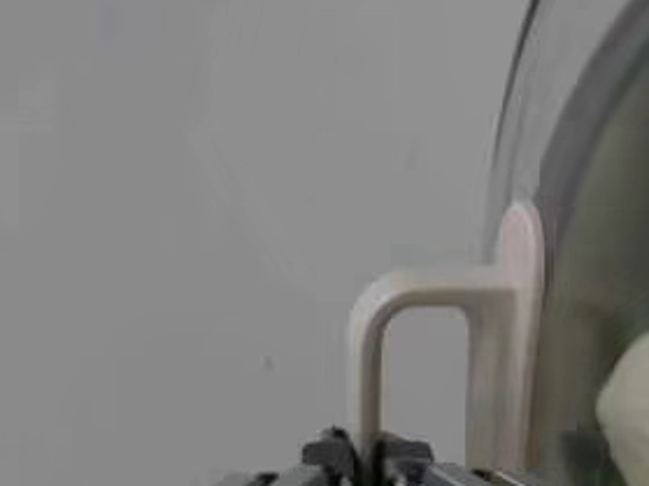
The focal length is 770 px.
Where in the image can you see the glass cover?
(619, 94)

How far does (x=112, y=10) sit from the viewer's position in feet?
1.716

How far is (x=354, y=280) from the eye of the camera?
21.55 inches

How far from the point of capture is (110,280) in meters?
0.535

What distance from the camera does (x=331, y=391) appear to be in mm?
553

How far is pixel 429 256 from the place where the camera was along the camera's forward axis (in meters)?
0.550

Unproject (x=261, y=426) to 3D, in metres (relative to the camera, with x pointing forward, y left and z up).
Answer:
(0.552, 0.046, -0.134)

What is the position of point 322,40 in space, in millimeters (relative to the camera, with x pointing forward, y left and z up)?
(535, 2, 140)

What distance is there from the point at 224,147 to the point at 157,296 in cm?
11.5

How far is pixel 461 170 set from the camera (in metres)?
0.548

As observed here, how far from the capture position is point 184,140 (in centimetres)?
53.2

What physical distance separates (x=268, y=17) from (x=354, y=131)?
9.8 centimetres

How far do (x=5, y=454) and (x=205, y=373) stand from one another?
0.505ft

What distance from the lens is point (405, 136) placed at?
543mm

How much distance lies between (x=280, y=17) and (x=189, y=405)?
0.281 m
